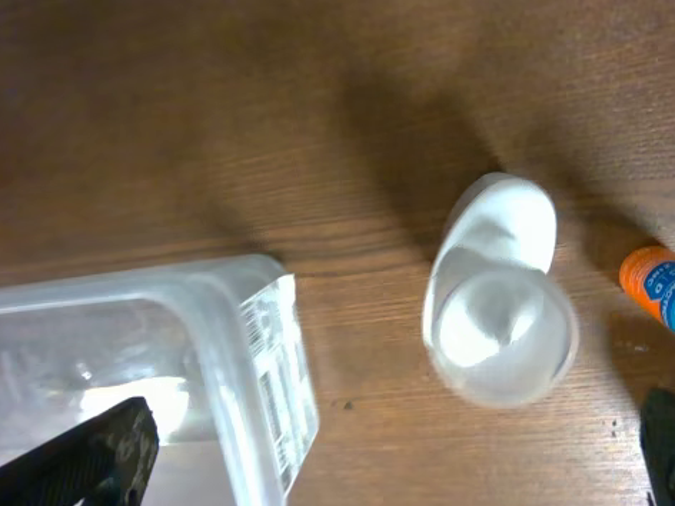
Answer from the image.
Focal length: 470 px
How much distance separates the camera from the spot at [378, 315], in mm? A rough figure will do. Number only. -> 249
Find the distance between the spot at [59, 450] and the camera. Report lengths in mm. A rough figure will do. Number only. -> 70
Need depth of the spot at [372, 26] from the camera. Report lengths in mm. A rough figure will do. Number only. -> 221
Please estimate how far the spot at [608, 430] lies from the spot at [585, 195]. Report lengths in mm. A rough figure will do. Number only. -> 124
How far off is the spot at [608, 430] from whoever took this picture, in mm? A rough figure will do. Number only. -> 228
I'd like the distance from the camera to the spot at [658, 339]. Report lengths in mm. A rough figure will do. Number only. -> 213
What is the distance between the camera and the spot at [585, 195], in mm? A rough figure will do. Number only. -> 210
